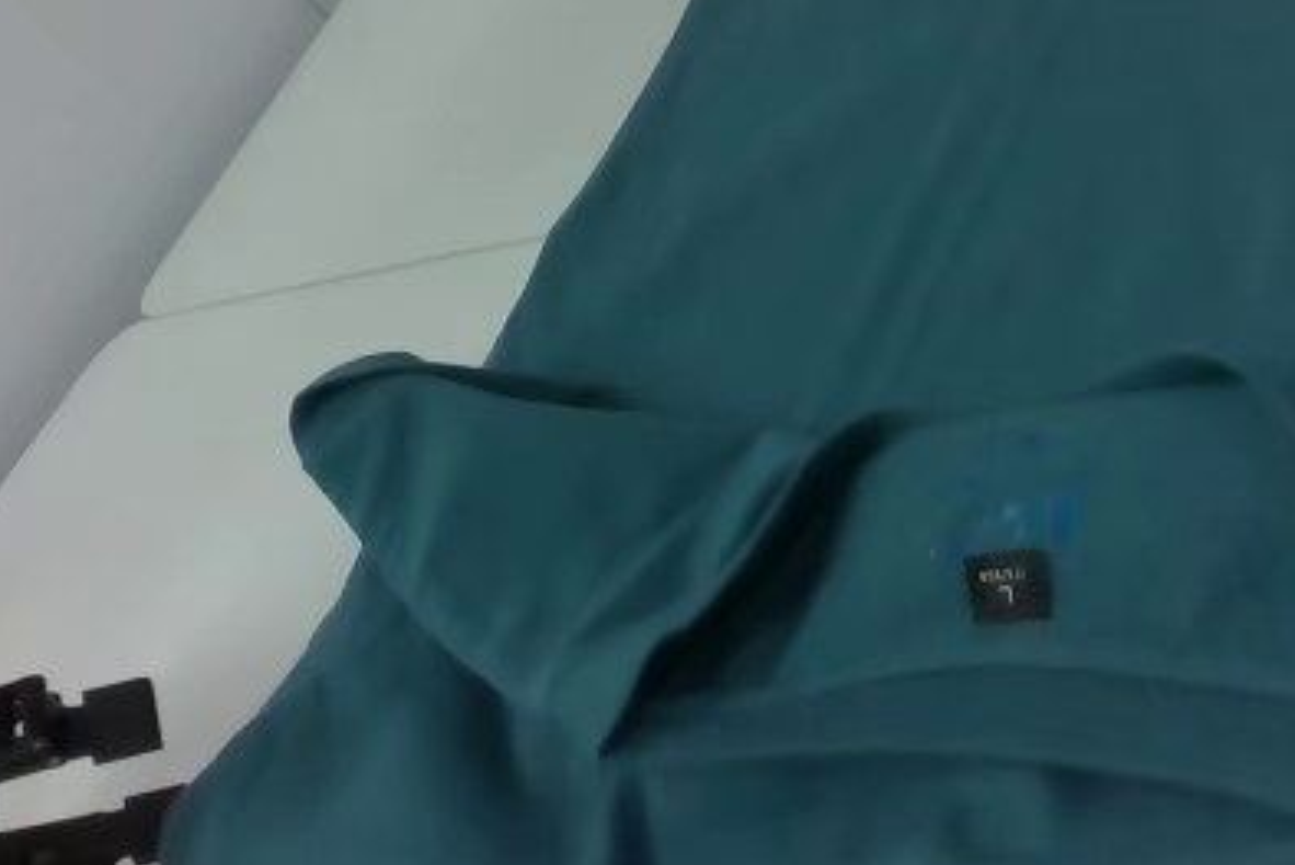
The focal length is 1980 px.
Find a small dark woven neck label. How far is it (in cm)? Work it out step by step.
Pixel: (1004, 583)
Endpoints: (967, 587), (1053, 587)
Size in pixels = 1053 − 967 = 86 px
Actual size ≈ 1.9 cm
Depth = focal length × actual size ÷ size in pixels = 1980 × 1.9 ÷ 86 = 43.7 cm
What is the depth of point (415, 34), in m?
0.933
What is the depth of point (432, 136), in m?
0.828
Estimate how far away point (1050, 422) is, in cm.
43.9
